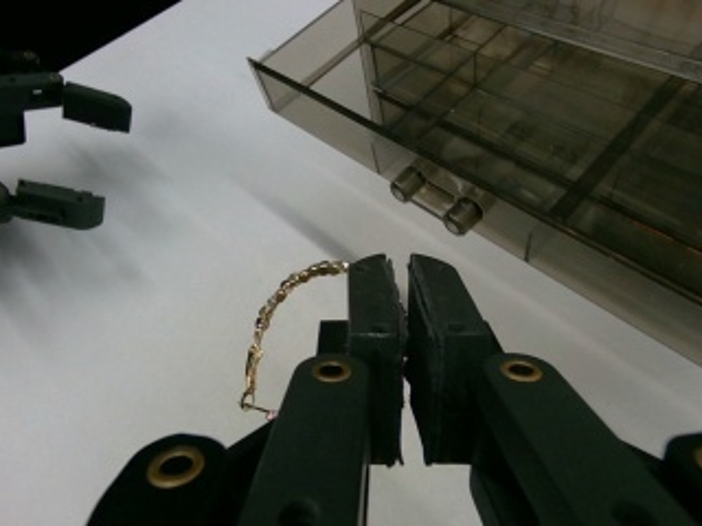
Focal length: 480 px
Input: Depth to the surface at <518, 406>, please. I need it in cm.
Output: 6.3 centimetres
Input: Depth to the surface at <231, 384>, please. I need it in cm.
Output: 23.5 centimetres
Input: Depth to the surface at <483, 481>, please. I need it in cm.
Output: 7.4 centimetres
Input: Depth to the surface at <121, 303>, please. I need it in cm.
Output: 27.5 centimetres
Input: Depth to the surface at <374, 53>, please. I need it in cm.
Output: 25.6 centimetres
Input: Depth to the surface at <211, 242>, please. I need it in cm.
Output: 28.9 centimetres
